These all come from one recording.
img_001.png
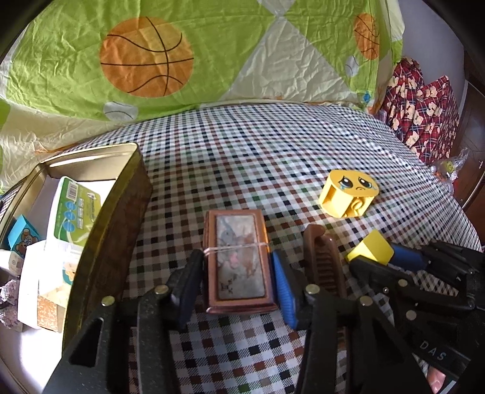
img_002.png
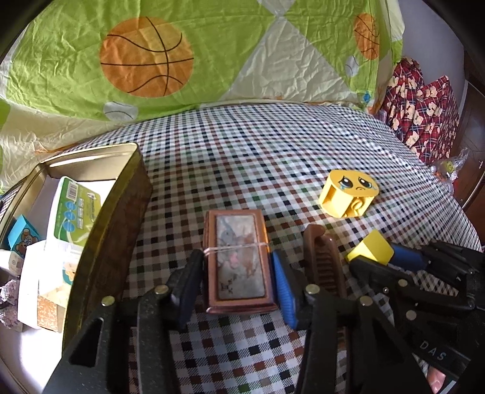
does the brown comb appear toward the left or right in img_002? right
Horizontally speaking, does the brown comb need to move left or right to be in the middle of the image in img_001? left
